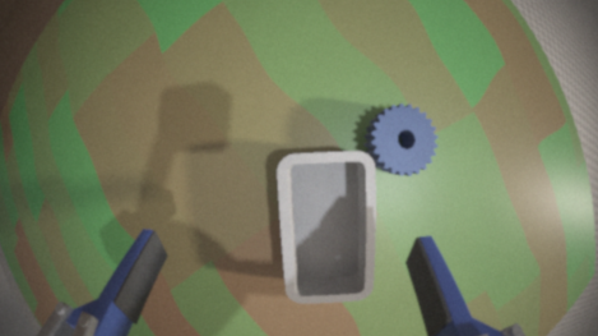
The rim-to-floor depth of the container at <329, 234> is 0.025 m.
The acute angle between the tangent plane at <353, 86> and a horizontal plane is 0 deg.
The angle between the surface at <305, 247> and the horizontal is 0 deg.
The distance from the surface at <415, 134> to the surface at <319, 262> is 0.102 m.
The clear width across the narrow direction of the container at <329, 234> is 0.042 m.
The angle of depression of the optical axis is 86 deg.
